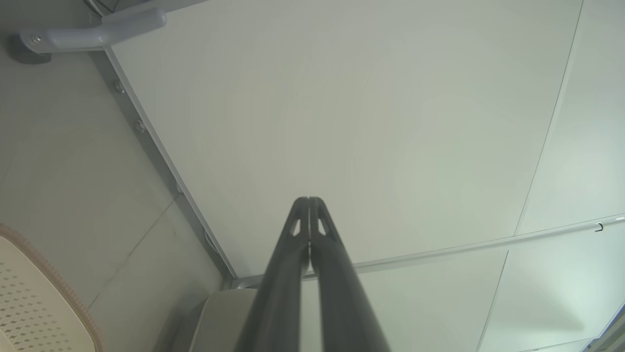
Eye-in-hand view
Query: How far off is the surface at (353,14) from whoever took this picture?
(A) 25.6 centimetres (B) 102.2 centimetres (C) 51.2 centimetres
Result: C
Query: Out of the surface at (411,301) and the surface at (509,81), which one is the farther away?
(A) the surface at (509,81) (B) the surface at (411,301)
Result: B
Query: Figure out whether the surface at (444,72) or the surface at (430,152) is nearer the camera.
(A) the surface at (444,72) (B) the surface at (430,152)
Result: A
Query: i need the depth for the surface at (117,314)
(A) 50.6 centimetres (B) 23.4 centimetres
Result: A
